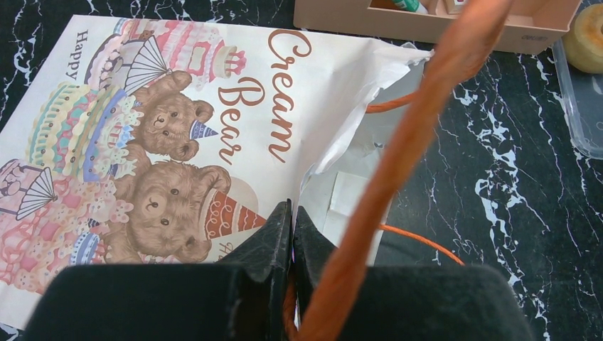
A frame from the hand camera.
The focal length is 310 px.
Question: Between the point at (x=338, y=29) and the point at (x=354, y=72), which is nearer the lens?
Answer: The point at (x=354, y=72) sits closer.

Question: Guess how far the point at (x=320, y=27) is from the lens.
Answer: Maybe 37.5 centimetres.

Question: For this image, determine the depth of the point at (x=409, y=212).
Answer: About 32.3 centimetres.

Question: Which one is less deep in the scene, the point at (x=484, y=65) or the point at (x=153, y=271)?
Answer: The point at (x=153, y=271) is closer.

Question: Distance of the point at (x=338, y=29) relative to the point at (x=484, y=65)?
Answer: Roughly 19.2 centimetres.

Question: How far is the point at (x=279, y=241) from me, looking through this camera?
Answer: Around 9.6 centimetres.

Question: Tell me how far it is between the point at (x=279, y=241) and the point at (x=354, y=72).
Answer: I get 12.1 centimetres.

